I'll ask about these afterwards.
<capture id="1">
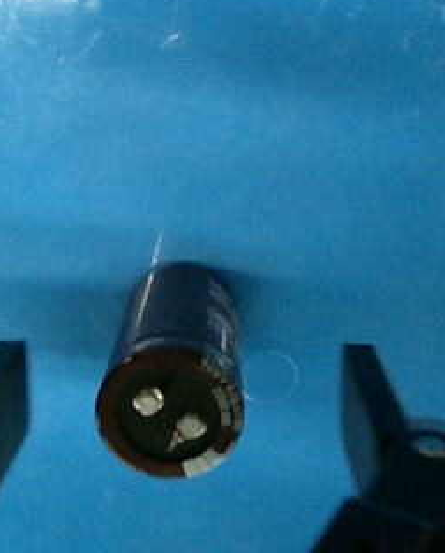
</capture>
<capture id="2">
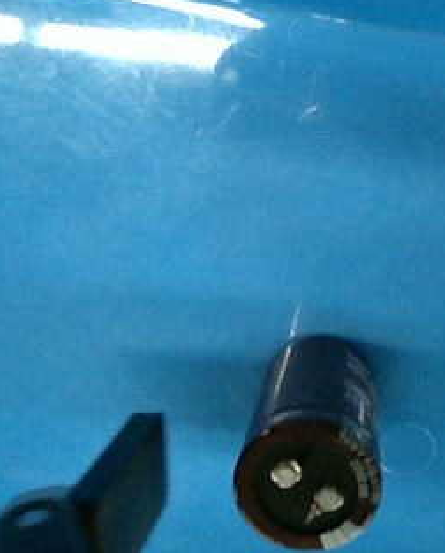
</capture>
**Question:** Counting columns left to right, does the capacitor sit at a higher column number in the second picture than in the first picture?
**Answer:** yes

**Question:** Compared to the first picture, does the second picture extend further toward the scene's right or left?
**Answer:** left

